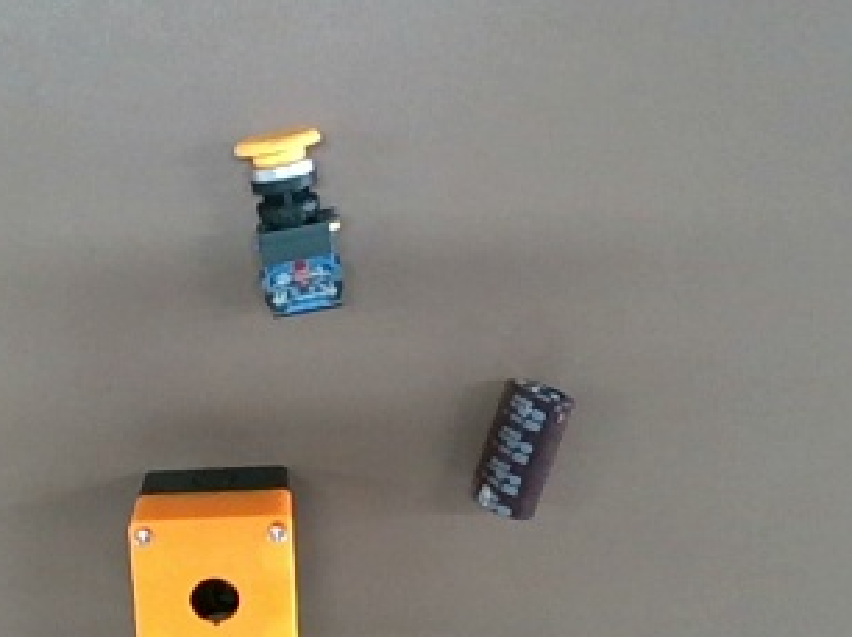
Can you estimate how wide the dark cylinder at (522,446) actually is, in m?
About 0.033 m
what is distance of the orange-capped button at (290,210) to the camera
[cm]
About 47.6 cm
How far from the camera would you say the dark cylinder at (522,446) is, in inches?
About 19.9 in
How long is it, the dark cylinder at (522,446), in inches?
About 2.6 in
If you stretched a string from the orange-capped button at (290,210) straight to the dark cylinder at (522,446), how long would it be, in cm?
About 15.6 cm
